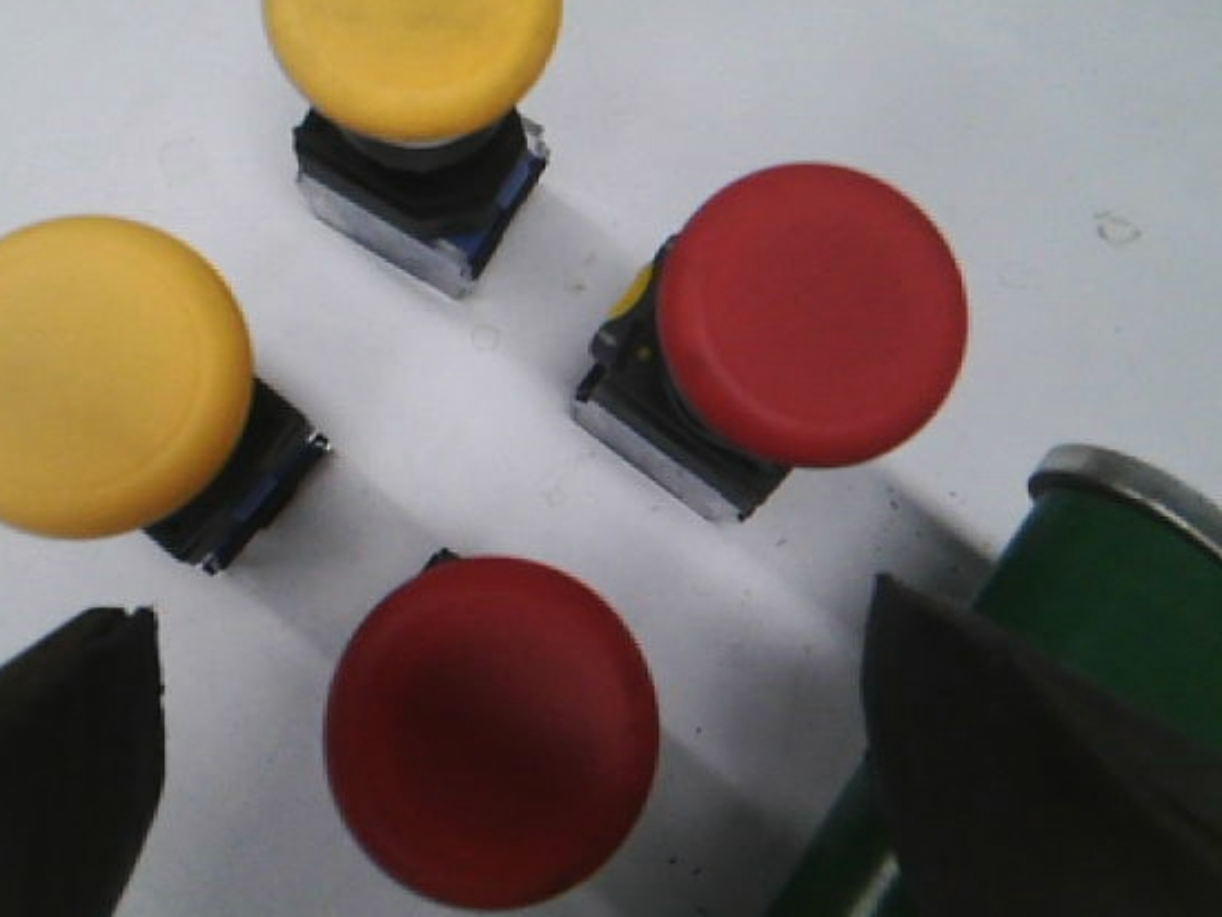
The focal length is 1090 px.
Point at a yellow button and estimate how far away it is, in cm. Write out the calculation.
Pixel: (87, 350)
Edge pixels: (83, 219), (83, 535)
Apparent span = 535 - 219 = 316 px
True span ≈ 3.7 cm
Depth = focal length × true span / apparent span = 1090 × 3.7 / 316 = 12.8 cm
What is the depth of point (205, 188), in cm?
21.0
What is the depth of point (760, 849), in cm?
19.6
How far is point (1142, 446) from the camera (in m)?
0.213
